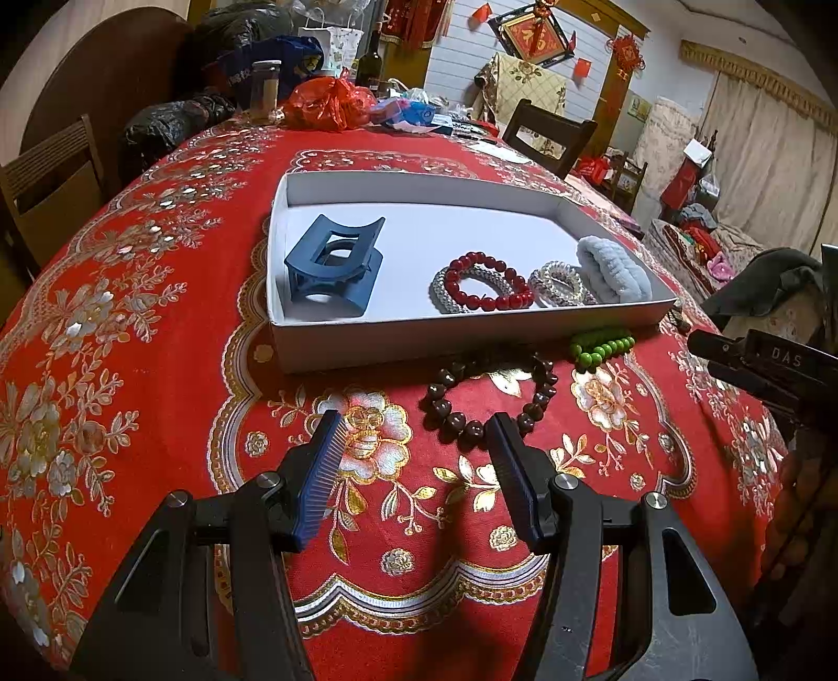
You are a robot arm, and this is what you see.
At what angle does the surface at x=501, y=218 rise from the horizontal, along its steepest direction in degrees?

1°

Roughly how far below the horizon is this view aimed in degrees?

45°

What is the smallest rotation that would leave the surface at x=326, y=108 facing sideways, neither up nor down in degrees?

41°

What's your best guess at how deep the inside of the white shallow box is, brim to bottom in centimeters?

3 cm

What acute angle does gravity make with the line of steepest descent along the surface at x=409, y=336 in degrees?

5°

